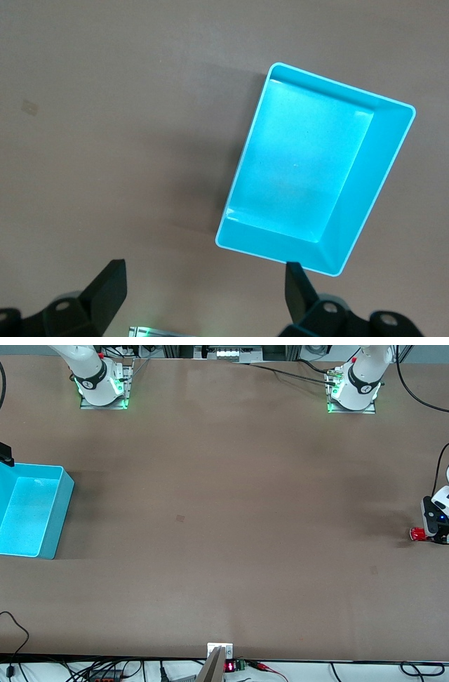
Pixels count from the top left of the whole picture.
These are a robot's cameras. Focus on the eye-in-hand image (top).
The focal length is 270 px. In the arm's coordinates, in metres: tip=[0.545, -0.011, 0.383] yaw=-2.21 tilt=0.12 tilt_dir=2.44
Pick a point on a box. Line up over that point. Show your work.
Box: at (365, 190)
Where the gripper would land: (220, 154)
Error right in the image ≈ 0.265 m
Error up in the image ≈ -0.056 m
Image right, in the arm's axes = (cos(yaw), sin(yaw)) = (cos(-2.21), sin(-2.21)) = (-0.597, -0.803)
Image up, in the arm's axes = (-sin(yaw), cos(yaw)) = (0.803, -0.597)
Move = error right * image right + error up * image up = 0.265 * (-0.597, -0.803) + (-0.056) * (0.803, -0.597) = (-0.203, -0.179) m
Target = tip + move = (0.545, -0.011) + (-0.203, -0.179) = (0.342, -0.190) m
Length of the move = sqrt((-0.203)^2 + (-0.179)^2) = 0.271 m
Lined up before the move (within 0.02 m)? 0.271 >= 0.02, so no
